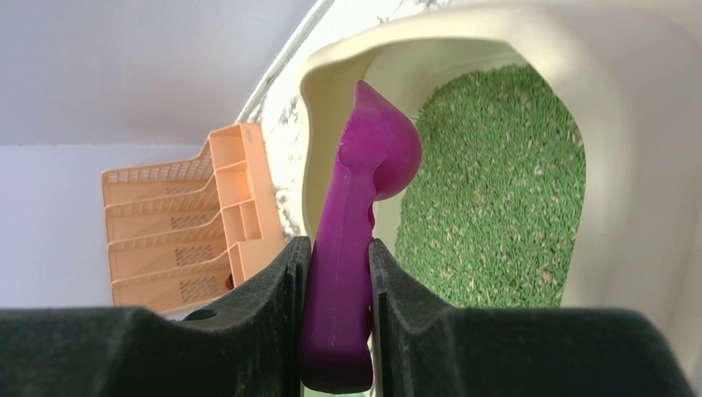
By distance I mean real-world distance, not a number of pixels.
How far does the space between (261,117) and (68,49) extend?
0.32 meters

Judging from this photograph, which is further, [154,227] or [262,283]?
[154,227]

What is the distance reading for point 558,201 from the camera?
26.6 centimetres

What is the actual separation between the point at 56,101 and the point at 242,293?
2.612 feet

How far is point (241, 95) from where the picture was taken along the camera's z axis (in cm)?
77.7

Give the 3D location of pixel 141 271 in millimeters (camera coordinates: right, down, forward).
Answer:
(-477, 160, 805)

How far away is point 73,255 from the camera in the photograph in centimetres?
76.7

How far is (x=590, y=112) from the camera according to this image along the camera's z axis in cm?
12.5

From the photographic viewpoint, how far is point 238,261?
0.67m

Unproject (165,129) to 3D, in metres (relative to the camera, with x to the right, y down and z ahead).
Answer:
(-0.448, -0.170, 0.850)

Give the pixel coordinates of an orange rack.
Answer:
(178,224)

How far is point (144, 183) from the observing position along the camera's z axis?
0.84 m

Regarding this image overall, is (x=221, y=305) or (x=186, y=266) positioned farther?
(x=186, y=266)

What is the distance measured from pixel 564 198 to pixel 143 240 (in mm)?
844

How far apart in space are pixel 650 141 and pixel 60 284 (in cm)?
96.8

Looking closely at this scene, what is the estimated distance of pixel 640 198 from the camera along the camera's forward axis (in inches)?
5.14

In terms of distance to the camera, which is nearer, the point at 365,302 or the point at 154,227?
the point at 365,302

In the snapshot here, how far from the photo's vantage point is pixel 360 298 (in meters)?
0.12
